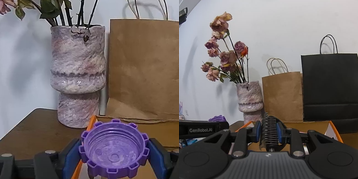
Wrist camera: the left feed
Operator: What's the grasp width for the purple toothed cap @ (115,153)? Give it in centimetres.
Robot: 4.8 cm
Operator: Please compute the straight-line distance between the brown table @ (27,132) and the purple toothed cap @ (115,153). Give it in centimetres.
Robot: 37.1 cm
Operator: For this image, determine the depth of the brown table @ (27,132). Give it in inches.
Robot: 17.6 in
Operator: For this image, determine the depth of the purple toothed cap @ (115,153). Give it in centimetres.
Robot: 14.6 cm
